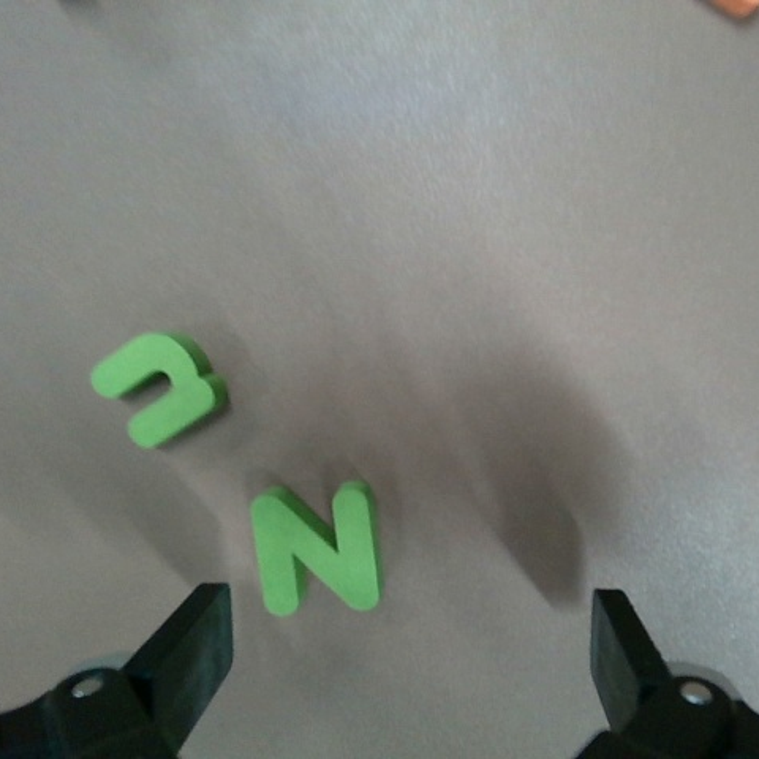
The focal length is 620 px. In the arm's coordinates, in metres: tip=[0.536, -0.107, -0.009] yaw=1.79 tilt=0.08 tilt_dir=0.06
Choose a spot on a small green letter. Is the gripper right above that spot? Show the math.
Small green letter: at (152, 354)
Where the gripper would land: (412, 617)
Gap right in the picture ≈ -0.058 m
Gap up in the picture ≈ 0.073 m
Picture right, in the arm's axes = (cos(yaw), sin(yaw)) = (cos(1.79), sin(1.79)) = (-0.217, 0.976)
Picture up, in the arm's axes = (-sin(yaw), cos(yaw)) = (-0.976, -0.217)
Move = gap right × picture right + gap up × picture up = -0.058 × (-0.217, 0.976) + 0.073 × (-0.976, -0.217) = (-0.059, -0.072) m
New position = tip + move = (0.536, -0.107) + (-0.059, -0.072) = (0.477, -0.179) m
Distance to move = √((-0.059)² + (-0.072)²) = 0.093 m
Lined up (within 0.02 m)? 0.093 ≥ 0.02, so no
